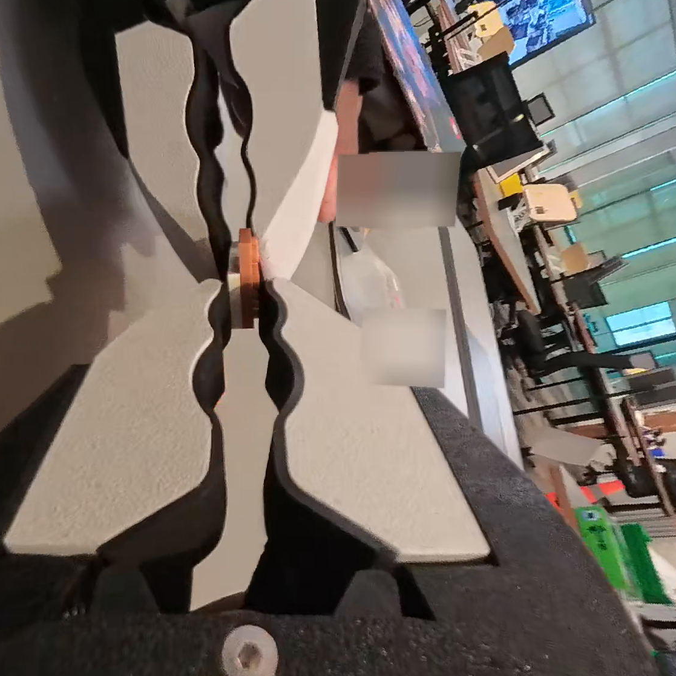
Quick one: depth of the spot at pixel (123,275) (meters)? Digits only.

0.197

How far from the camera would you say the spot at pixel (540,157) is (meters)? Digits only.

2.721

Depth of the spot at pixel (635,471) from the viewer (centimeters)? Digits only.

570.6

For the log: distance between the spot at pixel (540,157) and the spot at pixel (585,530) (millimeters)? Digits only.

1876

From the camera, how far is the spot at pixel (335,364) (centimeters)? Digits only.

9.9

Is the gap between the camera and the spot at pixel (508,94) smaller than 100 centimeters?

no

